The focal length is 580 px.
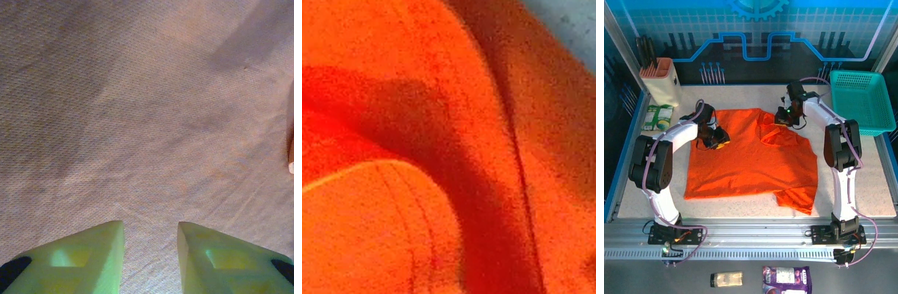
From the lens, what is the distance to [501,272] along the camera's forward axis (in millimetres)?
131

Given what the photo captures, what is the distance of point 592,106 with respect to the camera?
0.123 meters

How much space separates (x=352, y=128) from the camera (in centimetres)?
13.0

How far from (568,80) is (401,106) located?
0.037 metres

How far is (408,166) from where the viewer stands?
0.424 feet

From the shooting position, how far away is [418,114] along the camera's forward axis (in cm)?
13.0

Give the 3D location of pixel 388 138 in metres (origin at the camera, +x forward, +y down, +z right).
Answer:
(0.130, -0.002, -0.014)

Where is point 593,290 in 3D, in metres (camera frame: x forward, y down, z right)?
(0.125, 0.030, 0.030)

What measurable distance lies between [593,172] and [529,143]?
14 millimetres

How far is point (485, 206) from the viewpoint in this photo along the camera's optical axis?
0.129 m

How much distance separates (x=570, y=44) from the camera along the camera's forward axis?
0.418ft

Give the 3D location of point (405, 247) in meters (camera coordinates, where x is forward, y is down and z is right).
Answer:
(0.136, 0.024, -0.010)

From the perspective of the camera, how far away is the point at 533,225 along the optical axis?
0.128 meters

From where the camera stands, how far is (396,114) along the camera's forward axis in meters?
0.131

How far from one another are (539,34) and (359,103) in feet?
0.140
